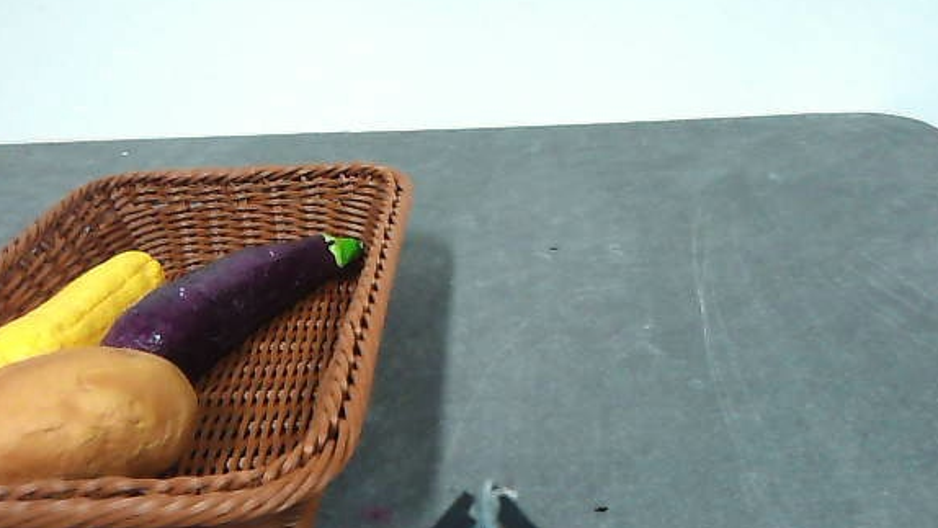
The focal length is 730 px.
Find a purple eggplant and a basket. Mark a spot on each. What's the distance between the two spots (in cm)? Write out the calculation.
Purple eggplant: pixel (201, 314), depth ≈ 33.5 cm
Basket: pixel (285, 401), depth ≈ 33.8 cm
Gap in the image plane ≈ 5.4 cm
Depth gap = 33.8 − 33.5 = 0.3 cm
Straight-line distance = √(gap in the image plane² + depth gap²) = √(5.4² + 0.3²) = 5.4 cm
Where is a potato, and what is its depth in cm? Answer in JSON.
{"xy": [89, 409], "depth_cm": 25.3}
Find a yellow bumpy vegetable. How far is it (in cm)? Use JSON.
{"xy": [77, 317], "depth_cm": 32.3}
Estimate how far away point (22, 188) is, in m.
0.604
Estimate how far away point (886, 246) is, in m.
0.481
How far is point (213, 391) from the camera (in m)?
0.348
